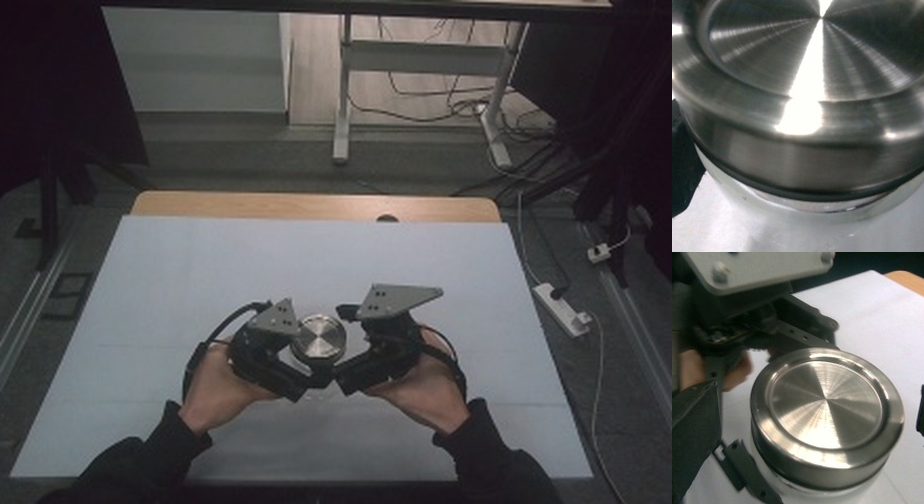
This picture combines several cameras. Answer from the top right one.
[request] Is it the spot at [886, 226] or the spot at [681, 177] that's farther from the camera?
[reply] The spot at [886, 226].
[request] Could you estimate how far the spot at [723, 214] is from the camera?
[reply] 181 millimetres.
[request] From this vantage point, how far off is the spot at [685, 214]?
[reply] 178 millimetres.
[request] Camera distance of the spot at [922, 213]?
[reply] 203 millimetres.
